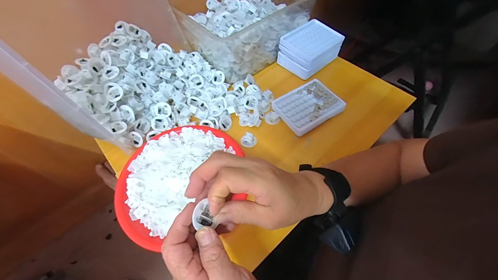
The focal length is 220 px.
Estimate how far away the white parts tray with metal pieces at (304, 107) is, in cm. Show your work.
Edges: (284, 121), (332, 92)
Physical span ≈ 12.5 cm
Apparent span = √((332 − 284)² + (121 − 92)²) = 56 px
Depth = focal length × physical span / apparent span = 220 × 12.5 / 56 = 49.1 cm
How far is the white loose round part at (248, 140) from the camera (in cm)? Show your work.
Edges: (240, 140), (257, 140)
Physical span ≈ 3.5 cm
Apparent span = 257 − 240 = 17 px
Depth = focal length × physical span / apparent span = 220 × 3.5 / 17 = 45.3 cm
